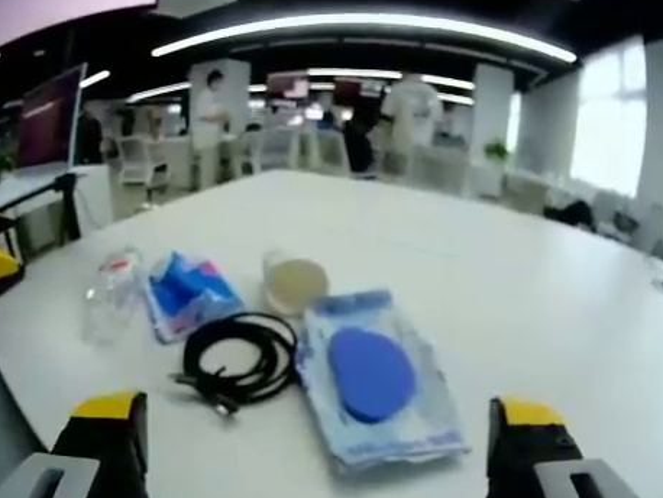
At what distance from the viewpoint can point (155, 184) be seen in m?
2.906

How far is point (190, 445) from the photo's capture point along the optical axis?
0.577ft

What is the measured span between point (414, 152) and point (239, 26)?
3499 millimetres

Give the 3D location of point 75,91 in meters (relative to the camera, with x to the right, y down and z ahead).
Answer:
(-0.536, -0.350, 0.417)

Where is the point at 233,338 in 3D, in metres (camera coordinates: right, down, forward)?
(-0.100, 0.091, 0.295)

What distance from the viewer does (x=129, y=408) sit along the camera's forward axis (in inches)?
2.90

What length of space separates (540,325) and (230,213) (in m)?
0.652

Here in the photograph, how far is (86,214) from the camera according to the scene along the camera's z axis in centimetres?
149.5

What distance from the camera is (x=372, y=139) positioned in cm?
257.5

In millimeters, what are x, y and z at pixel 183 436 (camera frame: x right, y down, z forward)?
(-111, 142, 181)

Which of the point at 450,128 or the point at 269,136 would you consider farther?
the point at 450,128

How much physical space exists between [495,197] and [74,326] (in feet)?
12.690

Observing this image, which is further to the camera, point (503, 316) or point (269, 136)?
point (269, 136)

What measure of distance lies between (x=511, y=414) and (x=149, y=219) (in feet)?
2.432

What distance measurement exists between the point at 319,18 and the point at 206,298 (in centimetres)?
449.2

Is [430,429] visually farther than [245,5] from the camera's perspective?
No

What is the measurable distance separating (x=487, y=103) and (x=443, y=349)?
5.828 metres

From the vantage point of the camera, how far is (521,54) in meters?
3.579

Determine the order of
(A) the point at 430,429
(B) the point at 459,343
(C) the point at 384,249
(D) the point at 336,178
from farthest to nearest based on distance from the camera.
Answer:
(D) the point at 336,178 → (C) the point at 384,249 → (B) the point at 459,343 → (A) the point at 430,429

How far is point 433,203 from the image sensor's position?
0.924 metres

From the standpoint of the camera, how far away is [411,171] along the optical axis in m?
2.408

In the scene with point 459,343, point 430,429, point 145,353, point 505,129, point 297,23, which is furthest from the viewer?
point 505,129

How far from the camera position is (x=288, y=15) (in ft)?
11.499
